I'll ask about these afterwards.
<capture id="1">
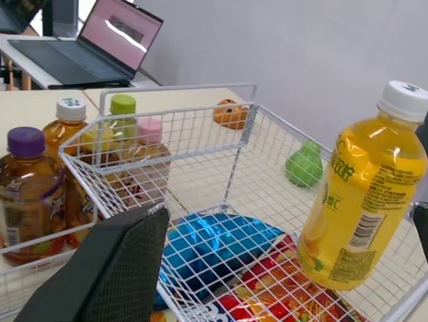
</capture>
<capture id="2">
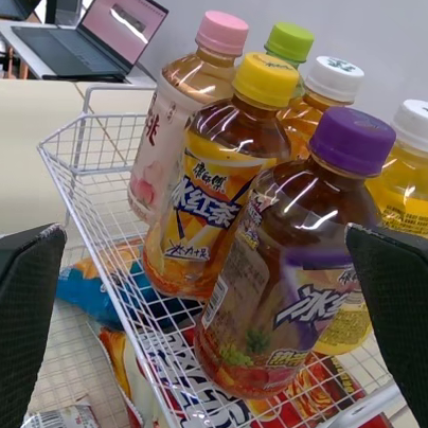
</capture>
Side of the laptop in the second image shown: left.
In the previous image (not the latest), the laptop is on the left.
